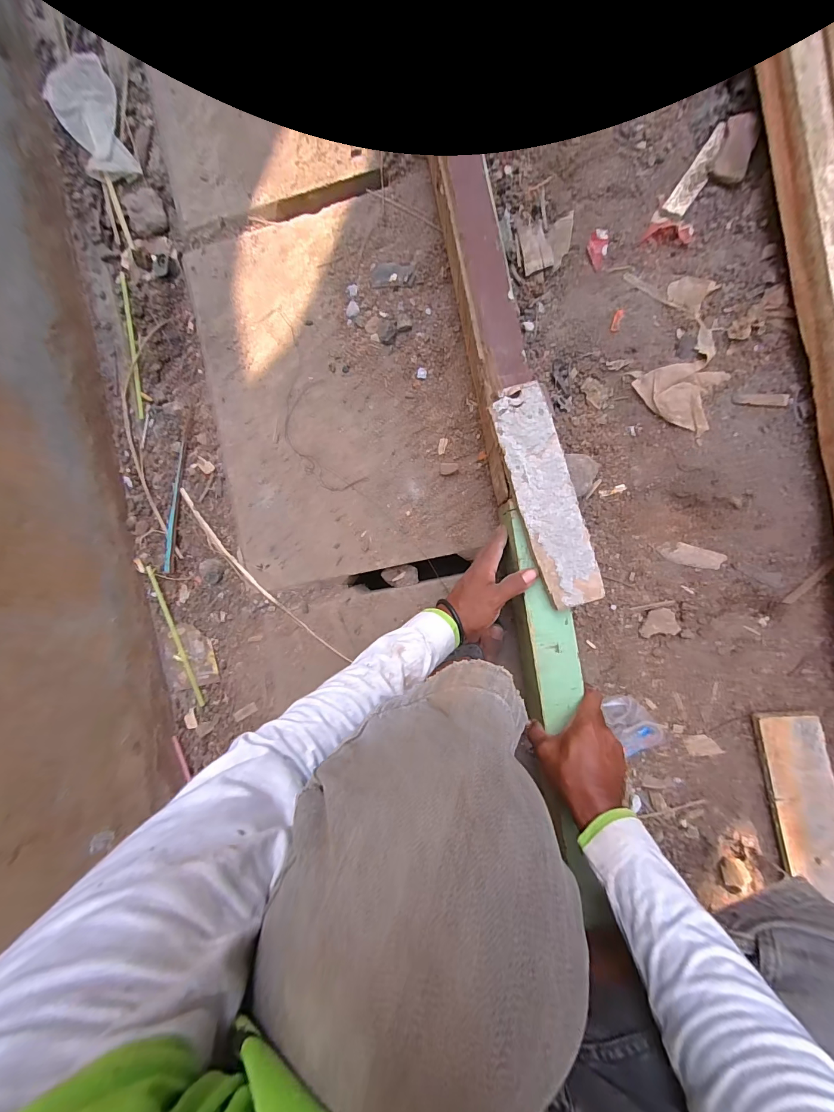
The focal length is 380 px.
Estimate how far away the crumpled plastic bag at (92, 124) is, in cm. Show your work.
Edge pixels: (62, 62), (129, 179)
Actual span ≈ 23.2 cm
Apparent span = √((129 - 62)² + (179 - 62)²) = 135 px
Distance from the camera = focal length × actual span / apparent span = 380 × 23.2 / 135 = 65.3 cm
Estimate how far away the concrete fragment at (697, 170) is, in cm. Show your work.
Edge pixels: (725, 123), (663, 214)
Actual span ≈ 13.9 cm
Apparent span = √((725 - 663)² + (214 - 123)²) = 110 px
Distance from the camera = focal length × actual span / apparent span = 380 × 13.9 / 110 = 48.0 cm
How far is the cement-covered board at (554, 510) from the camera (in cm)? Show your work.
Edge pixels: (511, 387), (579, 606)
Actual span ≈ 26.0 cm
Apparent span = √((579 - 511)² + (606 - 387)²) = 229 px
Distance from the camera = focal length × actual span / apparent span = 380 × 26.0 / 229 = 43.1 cm
